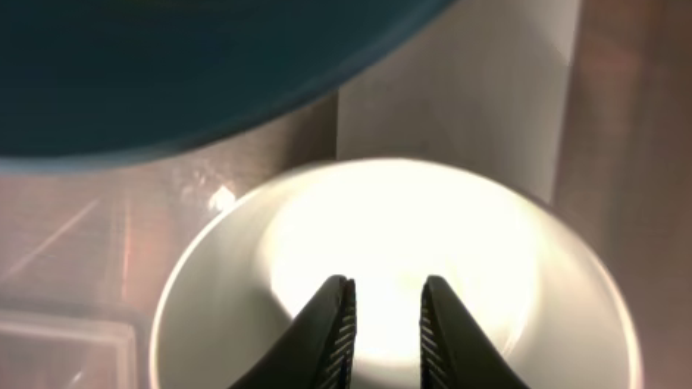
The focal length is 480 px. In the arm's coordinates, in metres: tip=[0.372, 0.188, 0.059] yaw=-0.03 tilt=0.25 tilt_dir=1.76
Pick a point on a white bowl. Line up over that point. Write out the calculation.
White bowl: at (210, 304)
Spot straight below the gripper: (393, 212)
Error right in the image ≈ -0.056 m
Error up in the image ≈ -0.027 m
Image right, in the arm's axes = (cos(yaw), sin(yaw)) = (cos(-0.03), sin(-0.03)) = (1.000, -0.030)
Image up, in the arm's axes = (-sin(yaw), cos(yaw)) = (0.030, 1.000)
Move = error right × image right + error up × image up = -0.056 × (1.000, -0.030) + (-0.027) × (0.030, 1.000) = (-0.057, -0.025) m
Goal = tip + move = (0.372, 0.188) + (-0.057, -0.025) = (0.315, 0.163) m
Distance to move = √((-0.057)² + (-0.025)²) = 0.062 m
Already lined up (within 0.02 m)? 0.062 ≥ 0.02, so no
